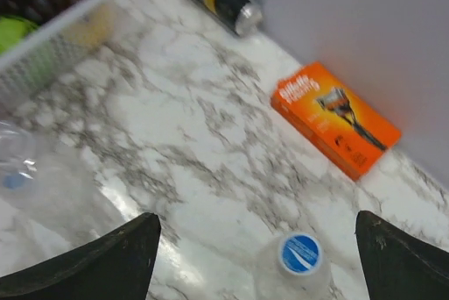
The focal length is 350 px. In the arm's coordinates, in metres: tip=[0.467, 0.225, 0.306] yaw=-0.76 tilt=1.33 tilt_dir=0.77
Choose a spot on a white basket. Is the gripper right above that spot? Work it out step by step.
White basket: pixel (59, 45)
Spot straight below the gripper: (229, 298)
Offset right in the image ≈ -0.234 m
Offset up in the image ≈ 0.297 m
Image right, in the arm's axes = (cos(yaw), sin(yaw)) = (cos(-0.76), sin(-0.76)) = (0.725, -0.689)
Image up, in the arm's axes = (-sin(yaw), cos(yaw)) = (0.689, 0.725)
Move = offset right * image right + offset up * image up = -0.234 * (0.725, -0.689) + 0.297 * (0.689, 0.725) = (0.035, 0.377) m
Target = tip + move = (0.467, 0.225) + (0.035, 0.377) = (0.502, 0.602) m
Length of the move = sqrt(0.035^2 + 0.377^2) = 0.379 m
Lined up (within 0.02 m)? 0.379 >= 0.02, so no
